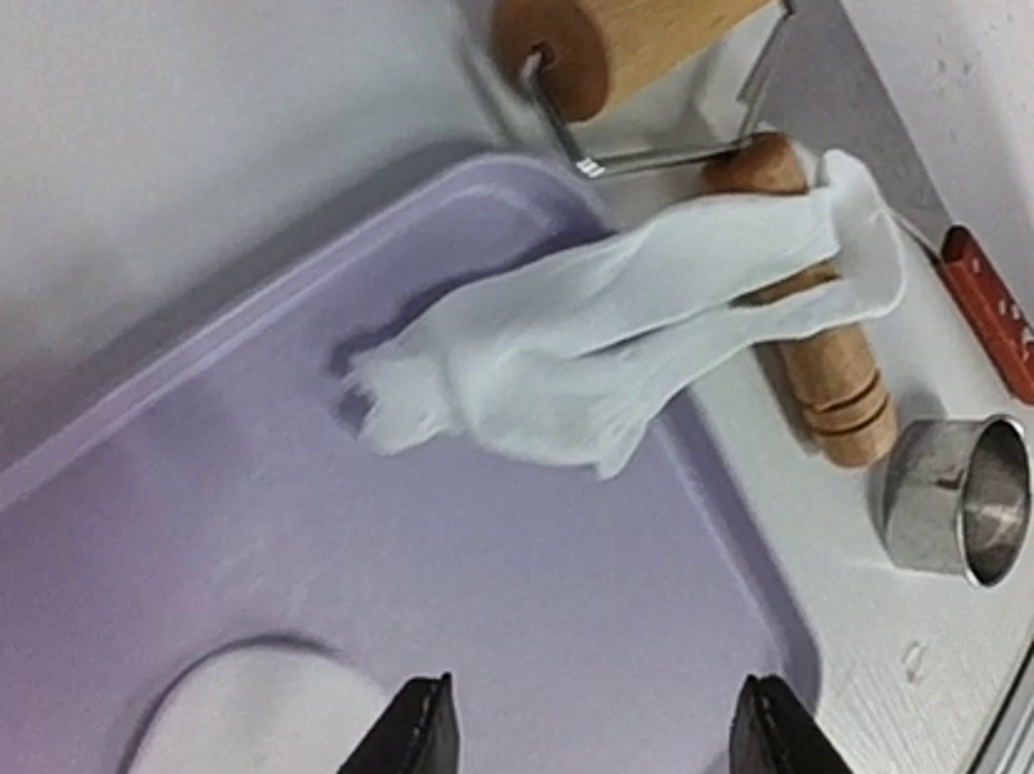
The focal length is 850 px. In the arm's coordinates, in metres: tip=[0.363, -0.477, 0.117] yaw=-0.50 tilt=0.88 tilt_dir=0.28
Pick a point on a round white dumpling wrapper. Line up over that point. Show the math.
Round white dumpling wrapper: pixel (246, 740)
Where the gripper would land: (299, 559)
Gap right in the picture ~ -0.015 m
Gap up in the picture ~ -0.041 m
Picture right, in the arm's axes = (cos(yaw), sin(yaw)) = (cos(-0.50), sin(-0.50)) = (0.878, -0.479)
Picture up, in the arm's axes = (-sin(yaw), cos(yaw)) = (0.479, 0.878)
Move = gap right * picture right + gap up * picture up = -0.015 * (0.878, -0.479) + (-0.041) * (0.479, 0.878) = (-0.033, -0.029) m
New position = tip + move = (0.363, -0.477) + (-0.033, -0.029) = (0.330, -0.506) m
Distance to move = sqrt((-0.033)**2 + (-0.029)**2) = 0.044 m
Lined up before the move (within 0.02 m)? 0.044 >= 0.02, so no
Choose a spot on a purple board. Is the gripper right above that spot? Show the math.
Purple board: pixel (213, 510)
Where the gripper would land: (299, 559)
Gap right in the picture ~ -0.019 m
Gap up in the picture ~ 0.011 m
Picture right, in the arm's axes = (cos(yaw), sin(yaw)) = (cos(-0.50), sin(-0.50)) = (0.878, -0.479)
Picture up, in the arm's axes = (-sin(yaw), cos(yaw)) = (0.479, 0.878)
Move = gap right * picture right + gap up * picture up = -0.019 * (0.878, -0.479) + 0.011 * (0.479, 0.878) = (-0.011, 0.019) m
New position = tip + move = (0.363, -0.477) + (-0.011, 0.019) = (0.352, -0.458) m
Distance to move = sqrt((-0.011)**2 + 0.019**2) = 0.022 m
Lined up (within 0.02 m)? 0.022 >= 0.02, so no
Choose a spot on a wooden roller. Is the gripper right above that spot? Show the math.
Wooden roller: pixel (618, 11)
Where the gripper would land: (299, 559)
Gap right in the picture ~ 0.055 m
Gap up in the picture ~ 0.125 m
Picture right, in the arm's axes = (cos(yaw), sin(yaw)) = (cos(-0.50), sin(-0.50)) = (0.878, -0.479)
Picture up, in the arm's axes = (-sin(yaw), cos(yaw)) = (0.479, 0.878)
Move = gap right * picture right + gap up * picture up = 0.055 * (0.878, -0.479) + 0.125 * (0.479, 0.878) = (0.108, 0.083) m
New position = tip + move = (0.363, -0.477) + (0.108, 0.083) = (0.471, -0.394) m
Distance to move = sqrt(0.108**2 + 0.083**2) = 0.136 m
Lined up (within 0.02 m)? 0.136 >= 0.02, so no
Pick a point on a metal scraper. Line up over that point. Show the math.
Metal scraper: pixel (817, 81)
Where the gripper would land: (299, 559)
Gap right in the picture ~ 0.182 m
Gap up in the picture ~ 0.149 m
Picture right, in the arm's axes = (cos(yaw), sin(yaw)) = (cos(-0.50), sin(-0.50)) = (0.878, -0.479)
Picture up, in the arm's axes = (-sin(yaw), cos(yaw)) = (0.479, 0.878)
Move = gap right * picture right + gap up * picture up = 0.182 * (0.878, -0.479) + 0.149 * (0.479, 0.878) = (0.231, 0.044) m
New position = tip + move = (0.363, -0.477) + (0.231, 0.044) = (0.594, -0.433) m
Distance to move = sqrt(0.231**2 + 0.044**2) = 0.235 m
Lined up before the move (within 0.02 m)? 0.235 >= 0.02, so no
